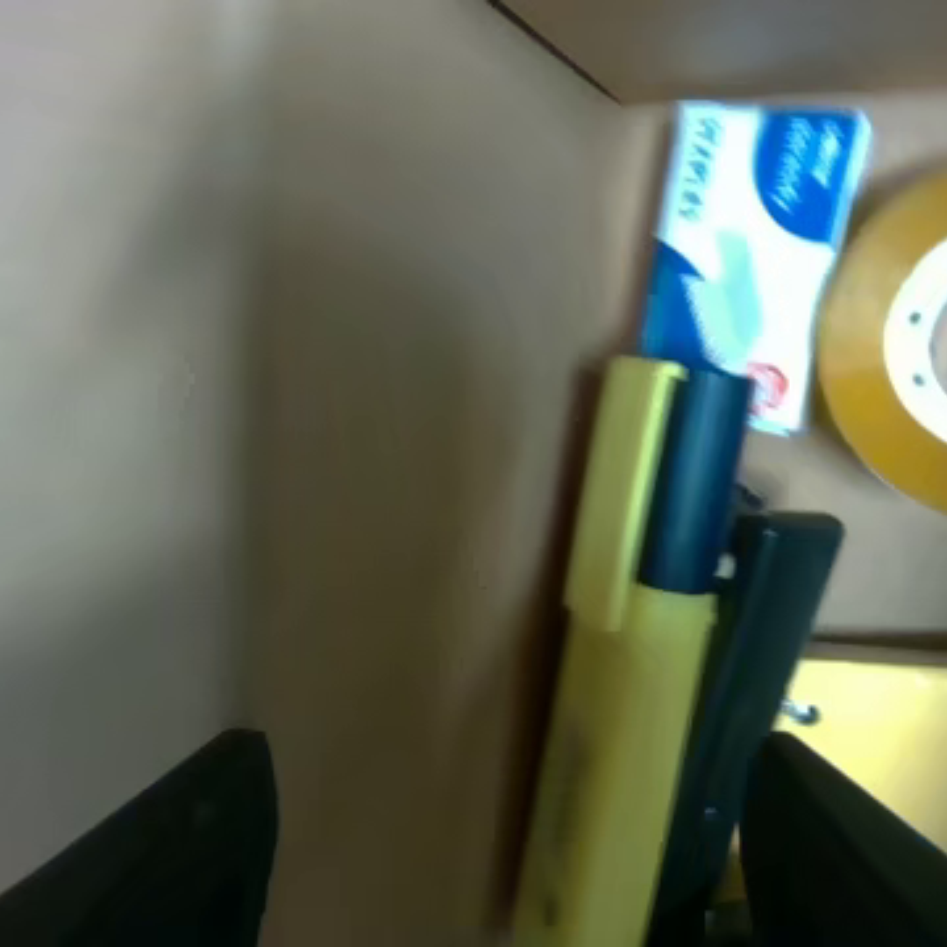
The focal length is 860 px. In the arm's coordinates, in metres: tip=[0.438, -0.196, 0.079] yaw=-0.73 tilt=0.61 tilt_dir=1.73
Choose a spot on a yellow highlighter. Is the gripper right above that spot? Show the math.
Yellow highlighter: pixel (648, 540)
Where the gripper would land: (625, 673)
Gap right in the image ≈ 0.003 m
Gap up in the image ≈ 0.021 m
Image right, in the arm's axes = (cos(yaw), sin(yaw)) = (cos(-0.73), sin(-0.73)) = (0.745, -0.667)
Image up, in the arm's axes = (-sin(yaw), cos(yaw)) = (0.667, 0.745)
Move = gap right · image right + gap up · image up = 0.003 · (0.745, -0.667) + 0.021 · (0.667, 0.745) = (0.016, 0.014) m
Goal = tip + move = (0.438, -0.196) + (0.016, 0.014) = (0.454, -0.182) m
Distance to move = √(0.016² + 0.014²) = 0.021 m
Lined up (within 0.02 m)? 0.021 ≥ 0.02, so no
